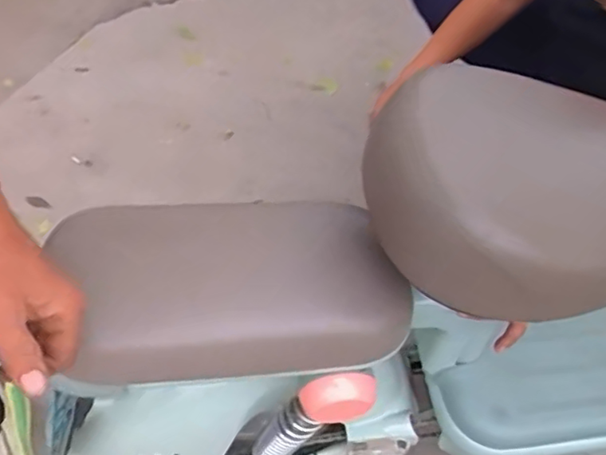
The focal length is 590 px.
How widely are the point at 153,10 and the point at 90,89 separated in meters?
0.328

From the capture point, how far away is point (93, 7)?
183.1 centimetres

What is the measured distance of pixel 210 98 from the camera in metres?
1.573

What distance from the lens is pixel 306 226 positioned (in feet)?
1.944

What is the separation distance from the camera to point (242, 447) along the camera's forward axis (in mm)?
771

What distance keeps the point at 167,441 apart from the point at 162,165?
863mm

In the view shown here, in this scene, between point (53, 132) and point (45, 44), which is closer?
point (53, 132)

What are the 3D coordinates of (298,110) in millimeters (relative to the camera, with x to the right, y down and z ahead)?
(-11, -297, 1504)

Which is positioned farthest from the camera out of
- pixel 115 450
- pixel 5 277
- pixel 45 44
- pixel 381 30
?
pixel 45 44

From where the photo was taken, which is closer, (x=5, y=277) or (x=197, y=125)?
(x=5, y=277)

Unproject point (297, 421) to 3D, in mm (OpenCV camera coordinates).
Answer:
(-6, 203, 621)

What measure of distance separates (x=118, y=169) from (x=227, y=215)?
3.030 feet

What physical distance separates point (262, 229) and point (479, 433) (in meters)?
0.371

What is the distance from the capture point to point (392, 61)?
1.592 m

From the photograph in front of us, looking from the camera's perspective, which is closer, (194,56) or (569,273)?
(569,273)

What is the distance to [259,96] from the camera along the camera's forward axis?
1553 mm

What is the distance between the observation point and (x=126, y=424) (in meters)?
0.694

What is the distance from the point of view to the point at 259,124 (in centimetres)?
151.0

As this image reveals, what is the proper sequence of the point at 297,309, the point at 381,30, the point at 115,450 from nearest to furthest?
the point at 297,309 → the point at 115,450 → the point at 381,30

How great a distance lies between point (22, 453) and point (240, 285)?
65.9 cm

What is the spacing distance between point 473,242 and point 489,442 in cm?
40.7

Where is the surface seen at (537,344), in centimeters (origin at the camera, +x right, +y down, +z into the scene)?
(29.6, 14.8, 73.6)

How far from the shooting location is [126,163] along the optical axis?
1.438 m
